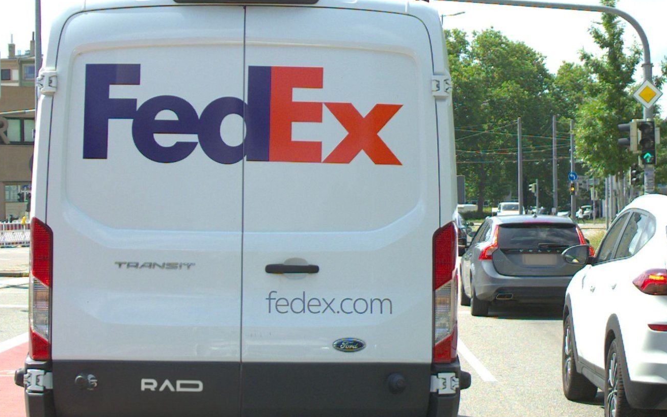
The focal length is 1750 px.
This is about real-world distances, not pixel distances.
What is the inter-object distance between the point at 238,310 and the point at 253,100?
913 millimetres

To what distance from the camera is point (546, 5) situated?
107ft

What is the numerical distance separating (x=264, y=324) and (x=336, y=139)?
86 centimetres

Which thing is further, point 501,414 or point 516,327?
point 516,327

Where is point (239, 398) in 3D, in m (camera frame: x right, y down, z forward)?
(-0.41, 0.82, 7.57)

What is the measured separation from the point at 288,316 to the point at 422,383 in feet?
2.13

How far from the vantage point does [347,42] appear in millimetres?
7669

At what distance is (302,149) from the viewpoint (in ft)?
25.0

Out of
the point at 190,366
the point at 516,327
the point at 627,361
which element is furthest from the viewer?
the point at 516,327

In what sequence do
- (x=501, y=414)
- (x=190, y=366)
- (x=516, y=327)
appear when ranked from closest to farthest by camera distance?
(x=190, y=366), (x=501, y=414), (x=516, y=327)

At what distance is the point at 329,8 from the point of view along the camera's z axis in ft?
25.2

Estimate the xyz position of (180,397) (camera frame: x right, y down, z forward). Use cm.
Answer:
(-67, 83, 765)

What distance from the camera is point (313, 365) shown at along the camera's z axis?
753cm

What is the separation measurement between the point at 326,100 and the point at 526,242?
1682 centimetres

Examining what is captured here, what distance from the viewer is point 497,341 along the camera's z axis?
783 inches

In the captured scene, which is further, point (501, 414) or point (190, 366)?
point (501, 414)

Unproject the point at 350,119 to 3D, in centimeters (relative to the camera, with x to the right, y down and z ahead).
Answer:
(8, -39, 765)

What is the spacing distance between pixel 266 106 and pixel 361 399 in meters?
1.33

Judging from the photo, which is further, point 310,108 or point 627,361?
point 627,361

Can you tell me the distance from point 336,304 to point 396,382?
423 mm

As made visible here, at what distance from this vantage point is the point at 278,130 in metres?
7.61

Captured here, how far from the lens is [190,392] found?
763 centimetres

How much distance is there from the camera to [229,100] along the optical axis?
25.0 feet
